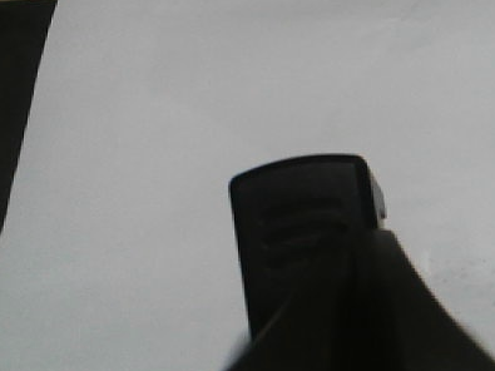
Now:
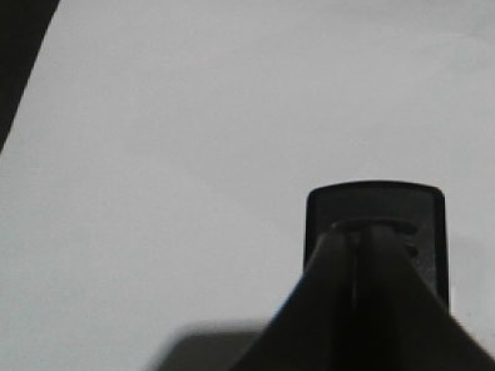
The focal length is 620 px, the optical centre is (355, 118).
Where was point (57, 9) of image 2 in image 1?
[43, 51]
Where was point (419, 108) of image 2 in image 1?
[369, 90]
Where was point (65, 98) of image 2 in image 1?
[61, 128]
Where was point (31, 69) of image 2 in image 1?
[28, 107]
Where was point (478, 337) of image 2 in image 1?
[440, 278]
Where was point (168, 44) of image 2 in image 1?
[144, 67]
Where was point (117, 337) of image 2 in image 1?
[134, 325]
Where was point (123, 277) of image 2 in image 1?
[132, 274]
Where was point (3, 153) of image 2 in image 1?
[14, 184]
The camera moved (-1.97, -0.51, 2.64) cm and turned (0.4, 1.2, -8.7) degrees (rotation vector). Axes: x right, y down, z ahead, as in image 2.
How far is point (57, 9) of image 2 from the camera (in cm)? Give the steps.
In image 1: (43, 51)
Lens distortion: small
Corrected for the turn = (43, 51) rotated by (-0.4, -1.2, 8.7) degrees = (41, 7)
Shift in x = 41 − 57 = -16 px
Pixels from centre = 41 − 355 = -314 px
Depth = (focal length × move right − pixels from centre × move ahead) ÷ shift = (620 × (-1.97) − (-314) × 2.64) ÷ (-16) = (-1221.4 − (-828.96)) ÷ (-16) = -392.44 ÷ (-16) = 24.5 cm
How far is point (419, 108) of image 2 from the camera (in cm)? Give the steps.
In image 1: (369, 90)
Lens distortion: small
Corrected for the turn = (369, 90) rotated by (-0.4, -1.2, 8.7) degrees = (360, 96)
Shift in x = 360 − 419 = -59 px
Pixels from centre = 360 − 355 = 5 px
Depth = (focal length × move right − pixels from centre × move ahead) ÷ shift = (620 × (-1.97) − 5 × 2.64) ÷ (-59) = (-1221.4 − 13.2) ÷ (-59) = -1234.6 ÷ (-59) = 20.9 cm
